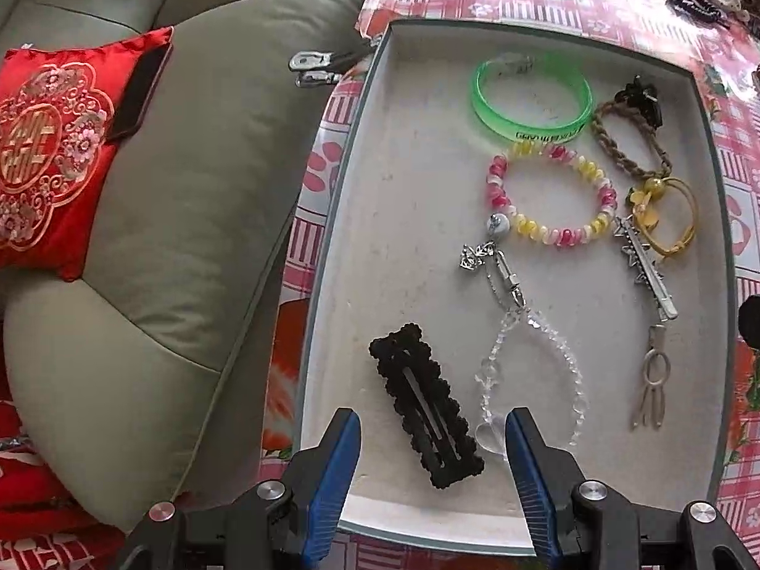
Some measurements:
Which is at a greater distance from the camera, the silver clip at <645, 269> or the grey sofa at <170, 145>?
grey sofa
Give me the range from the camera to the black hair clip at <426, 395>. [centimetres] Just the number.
18.4
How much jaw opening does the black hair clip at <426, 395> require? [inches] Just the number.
1.1
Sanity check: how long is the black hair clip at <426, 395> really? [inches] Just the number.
3.2
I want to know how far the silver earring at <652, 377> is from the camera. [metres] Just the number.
0.180
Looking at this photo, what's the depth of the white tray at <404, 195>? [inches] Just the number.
8.0
